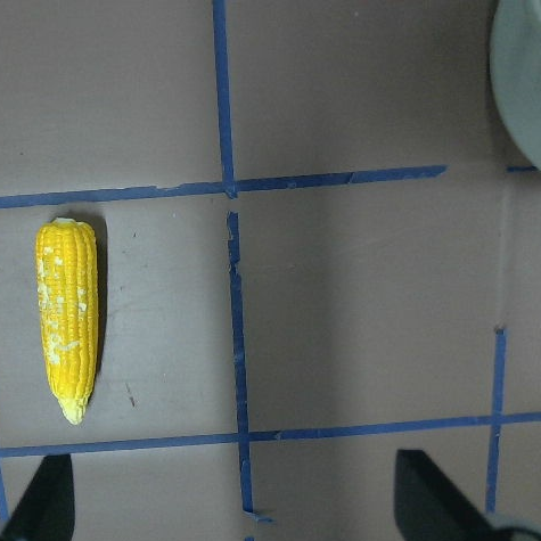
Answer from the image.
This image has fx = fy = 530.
Distance of the corn at pixel x=65, y=242 from the lens? Answer in a sentence. It's 417 mm away.
Could you tell me whether the corn at pixel x=65, y=242 would fit into a gap 90 mm wide? yes
